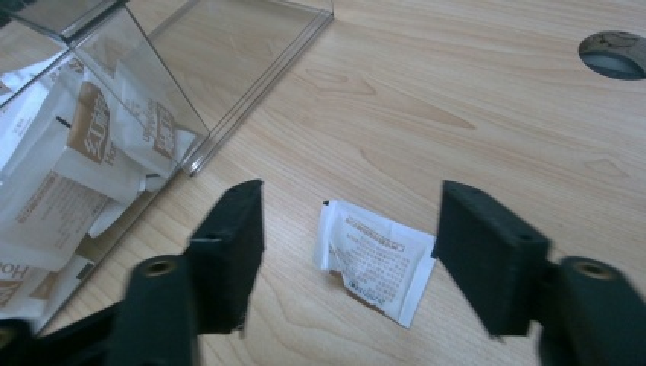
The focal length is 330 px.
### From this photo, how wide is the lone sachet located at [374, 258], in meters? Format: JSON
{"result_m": 0.062}

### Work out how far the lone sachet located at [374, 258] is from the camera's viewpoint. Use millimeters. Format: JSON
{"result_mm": 181}

